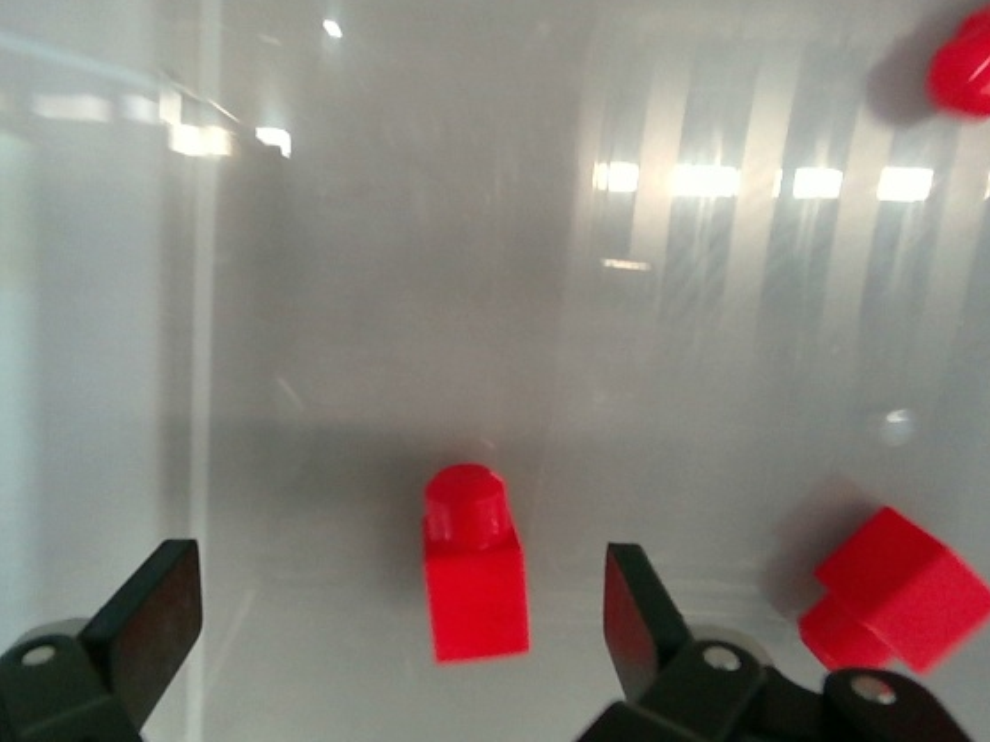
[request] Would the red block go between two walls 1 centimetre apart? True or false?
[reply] false
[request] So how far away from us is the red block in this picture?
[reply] 21.0 centimetres
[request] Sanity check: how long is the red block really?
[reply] 6.0 centimetres
